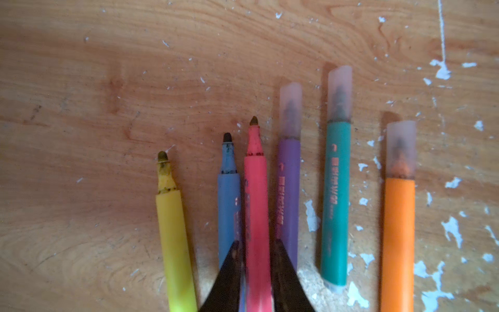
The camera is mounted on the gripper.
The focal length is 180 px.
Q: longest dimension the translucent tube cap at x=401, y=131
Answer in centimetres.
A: ~3.5 centimetres
